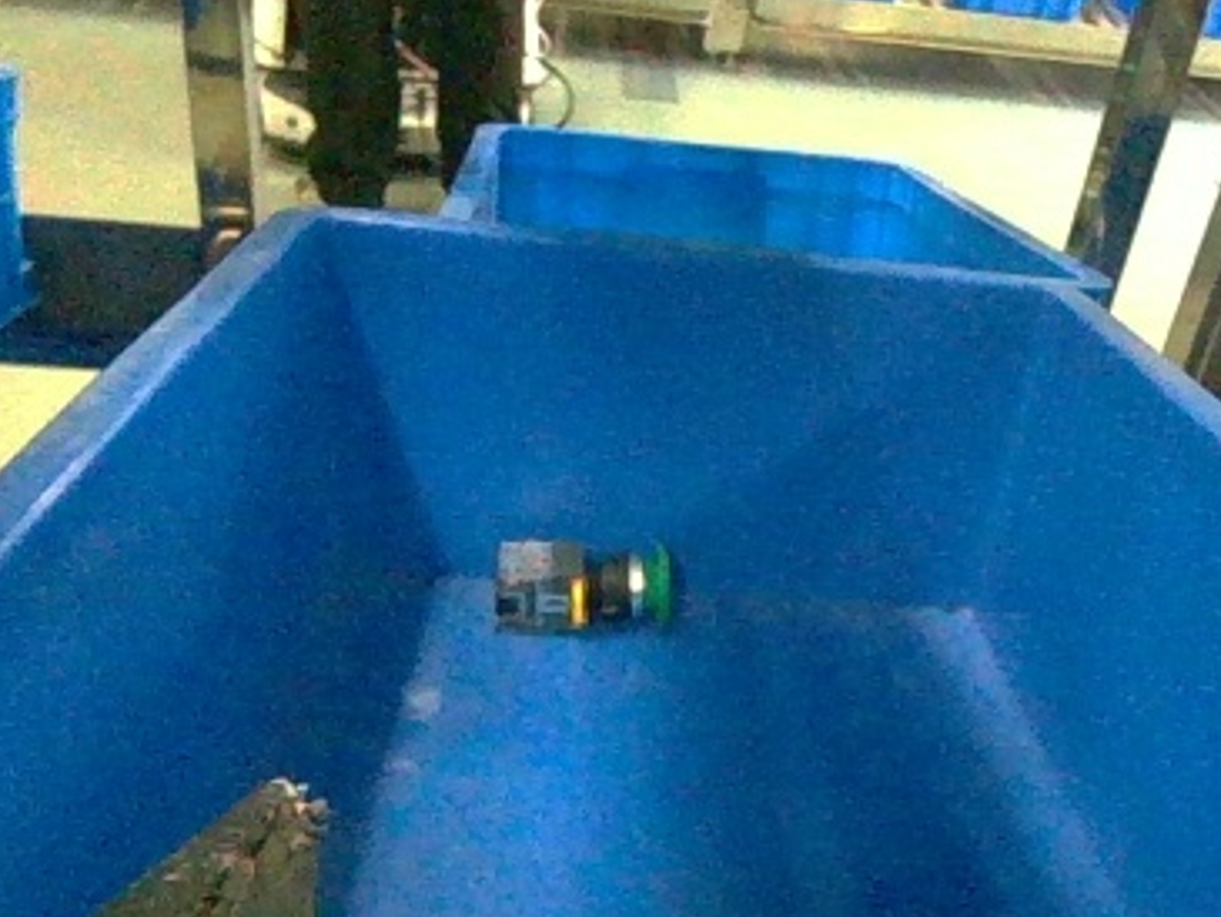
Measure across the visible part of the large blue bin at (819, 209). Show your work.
Actual span: about 34.0 cm
Opposite edges: (462, 166), (1026, 235)
Span in pixels = sqrt((1026 - 462)^2 + (235 - 166)^2) = 568 px
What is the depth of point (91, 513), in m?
0.321
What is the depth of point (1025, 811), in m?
0.529
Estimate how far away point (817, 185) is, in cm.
102.5
